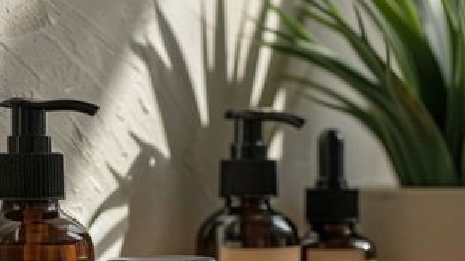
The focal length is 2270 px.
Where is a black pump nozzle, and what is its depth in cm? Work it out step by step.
Position in the image: (33, 151)
Opposite edges: (20, 199), (48, 99)
Size in the image = √((48 − 20)² + (199 − 99)²) = 104 px
Actual size ≈ 5.2 cm
Distance = focal length × actual size / size in the image = 2270 × 5.2 / 104 = 113.5 cm
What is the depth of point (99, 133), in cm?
126.7
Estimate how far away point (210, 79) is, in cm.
135.8
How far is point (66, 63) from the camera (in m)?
1.239
